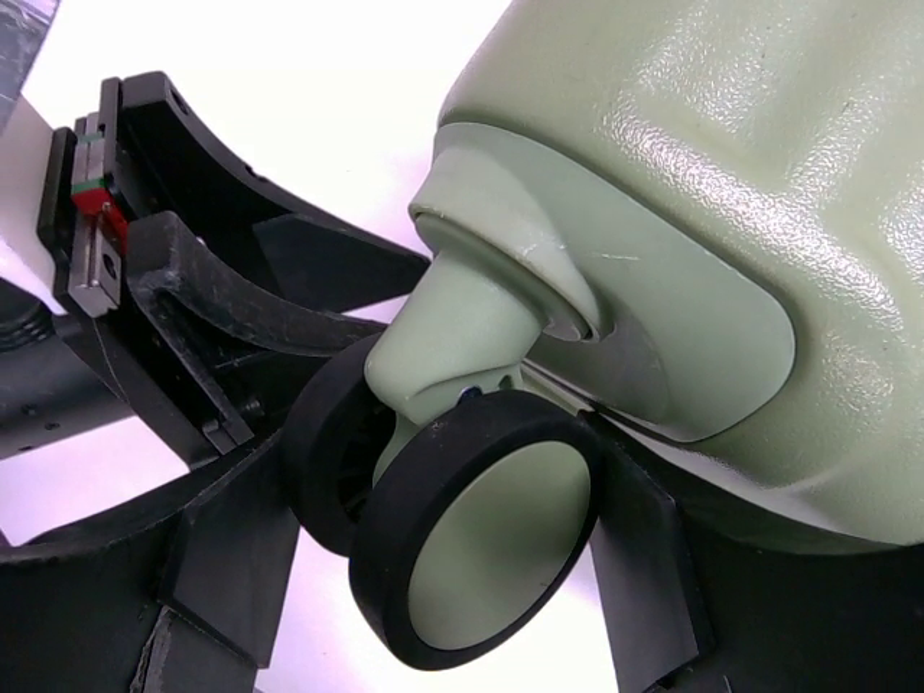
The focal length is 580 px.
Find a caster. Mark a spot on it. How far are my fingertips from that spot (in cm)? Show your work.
Where the fingertips would meet: at (436, 410), depth ≈ 14.9 cm
Caster: at (480, 519), depth ≈ 10.3 cm
Ahead = object depth - fingertip depth = 10.3 - 14.9 = -4.6 cm
Right of the fingertips ≈ 0.9 cm
Down from the fingertips ≈ 1.4 cm
Distance = sqrt(ahead^2 + right^2 + down^2) = sqrt((-4.6)^2 + 0.9^2 + 1.4^2) = 4.9 cm
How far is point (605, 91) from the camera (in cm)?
8.4
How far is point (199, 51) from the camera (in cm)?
35.6
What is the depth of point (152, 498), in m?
0.091
